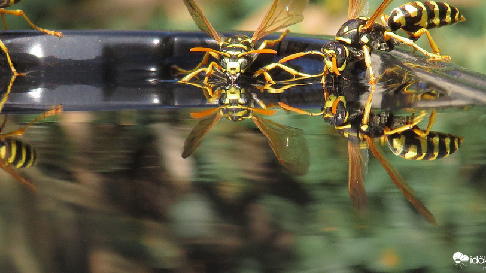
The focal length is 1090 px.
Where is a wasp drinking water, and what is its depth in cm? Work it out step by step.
Location: (384, 30)
Edges: (280, 61), (447, 3)
Apparent size = √((447 − 280)² + (61 − 3)²) = 177 px
Physical size ≈ 2.0 cm
Depth = focal length × physical size ÷ apparent size = 1090 × 2.0 ÷ 177 = 12.3 cm
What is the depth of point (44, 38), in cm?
11.7
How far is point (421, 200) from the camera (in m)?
0.072
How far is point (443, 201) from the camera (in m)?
0.072
